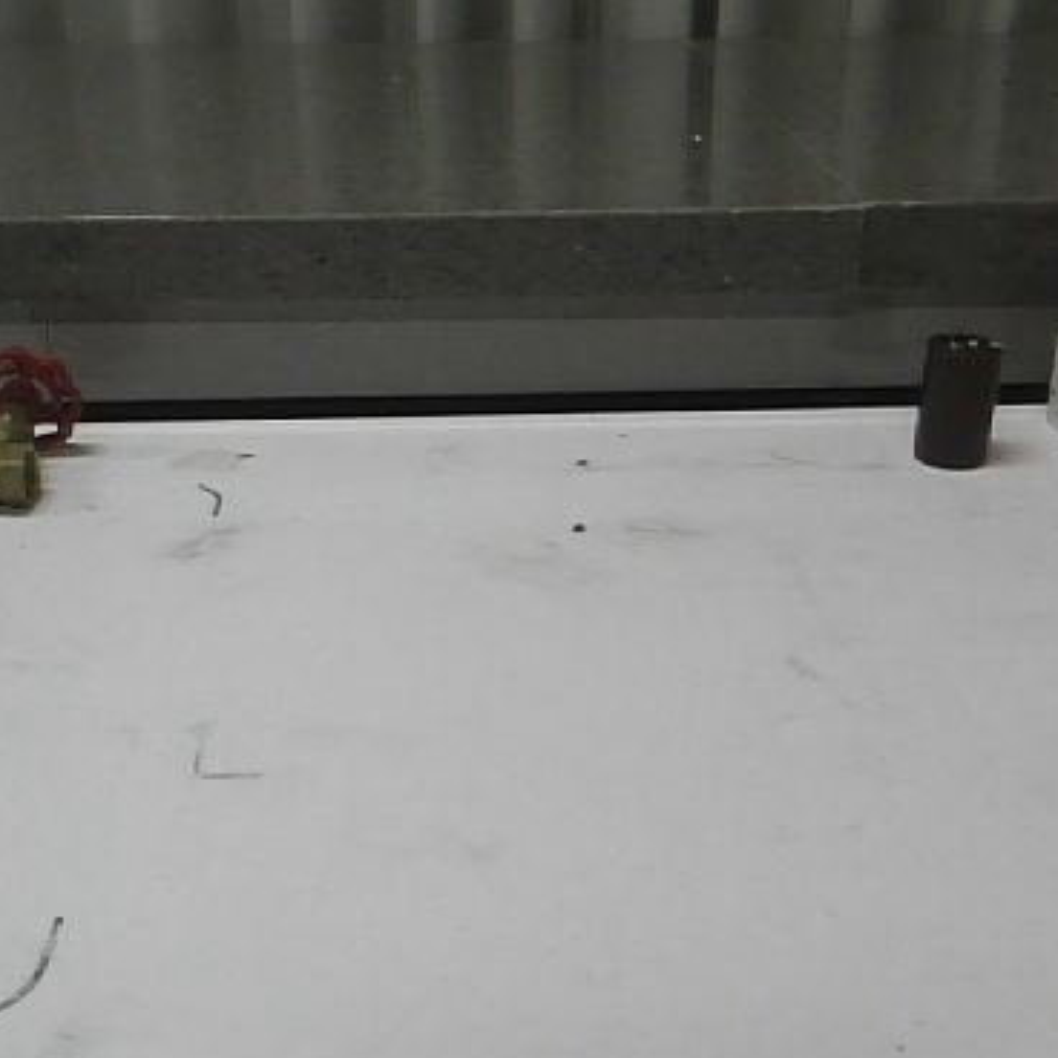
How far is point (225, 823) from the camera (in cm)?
38.4
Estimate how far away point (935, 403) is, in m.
0.583
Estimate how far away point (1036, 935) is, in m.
0.340
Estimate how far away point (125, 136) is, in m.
1.320
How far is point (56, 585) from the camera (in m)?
0.511
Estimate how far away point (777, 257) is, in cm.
61.9
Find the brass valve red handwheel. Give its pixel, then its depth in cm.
(21, 406), 60.3 cm
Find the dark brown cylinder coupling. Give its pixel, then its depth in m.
(955, 406), 0.578 m
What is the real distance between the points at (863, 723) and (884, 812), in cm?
4.3
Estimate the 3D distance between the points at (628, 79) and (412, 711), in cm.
93.2
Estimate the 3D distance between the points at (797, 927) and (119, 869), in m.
0.172
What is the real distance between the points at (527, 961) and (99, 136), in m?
1.172
